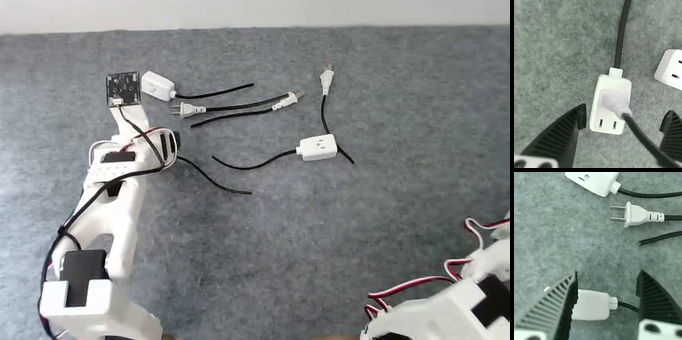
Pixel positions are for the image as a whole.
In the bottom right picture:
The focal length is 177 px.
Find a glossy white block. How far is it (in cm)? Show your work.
Position in the image: (590, 305)
Edge pixels: (593, 319), (597, 291)
Span in the image = sqrt((597 - 593)**2 + (319 - 291)**2) = 28 px
Real span ~ 2.0 cm
Distance from the camera = focal length * real span / span in the image = 177 * 2.0 / 28 = 12.6 cm
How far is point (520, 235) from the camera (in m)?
0.172
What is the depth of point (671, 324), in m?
0.077
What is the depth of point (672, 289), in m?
0.167
